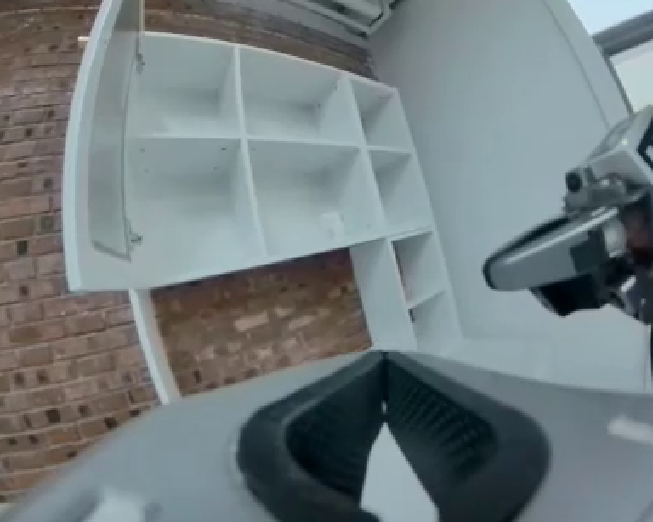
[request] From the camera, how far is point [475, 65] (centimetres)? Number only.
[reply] 85.3
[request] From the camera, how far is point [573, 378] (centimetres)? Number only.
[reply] 76.9
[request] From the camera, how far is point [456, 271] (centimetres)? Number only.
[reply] 118.6
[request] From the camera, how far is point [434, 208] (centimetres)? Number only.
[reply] 121.1
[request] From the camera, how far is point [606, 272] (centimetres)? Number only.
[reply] 12.4
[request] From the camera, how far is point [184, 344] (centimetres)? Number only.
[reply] 73.5
